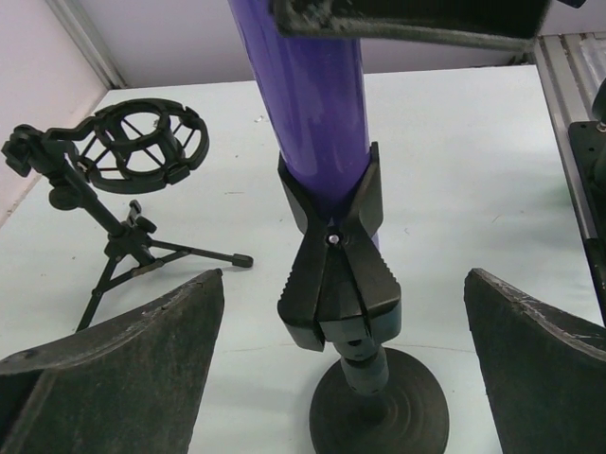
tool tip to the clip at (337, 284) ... 0.7 inches
